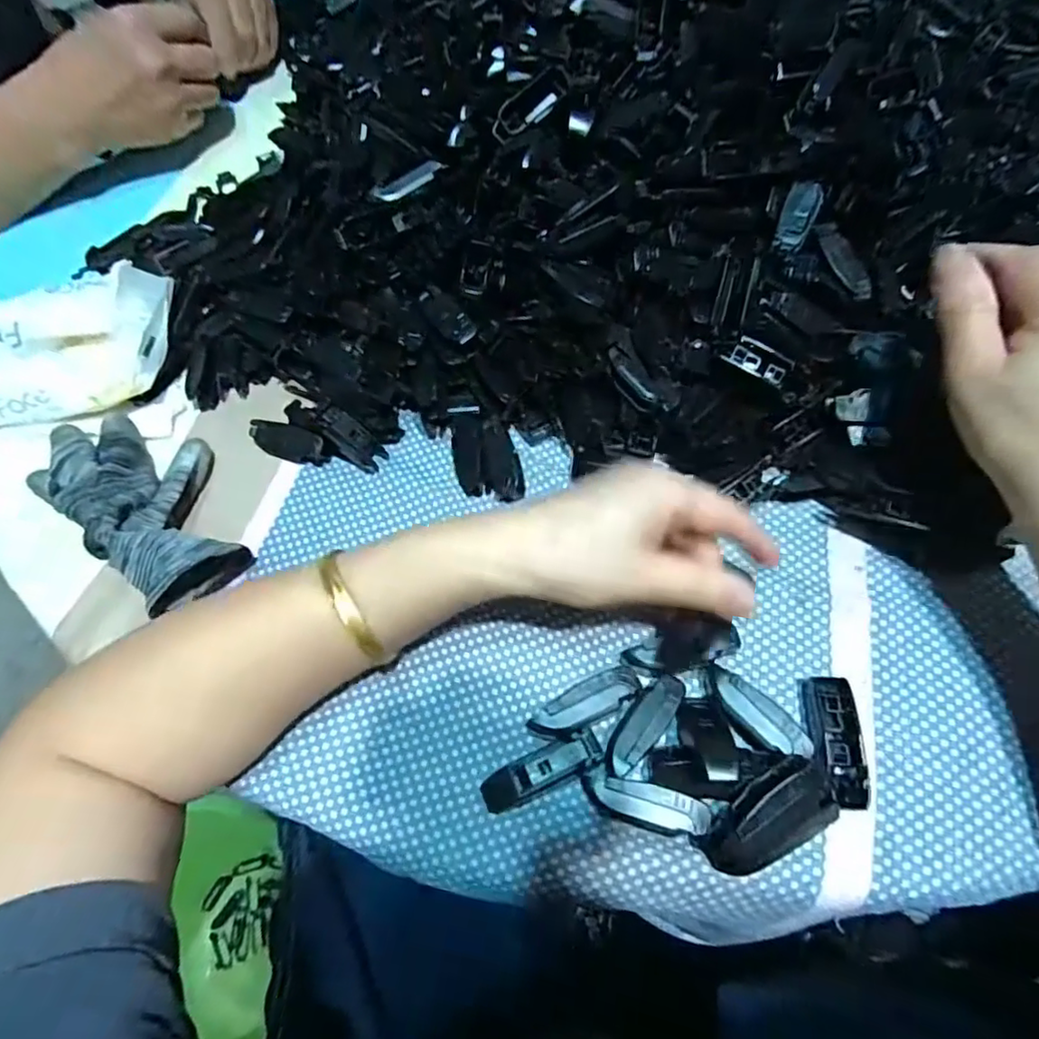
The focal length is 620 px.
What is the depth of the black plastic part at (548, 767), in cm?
27.8
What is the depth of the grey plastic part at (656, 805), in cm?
26.7
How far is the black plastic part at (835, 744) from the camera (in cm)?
27.7
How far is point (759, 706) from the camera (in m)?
0.275
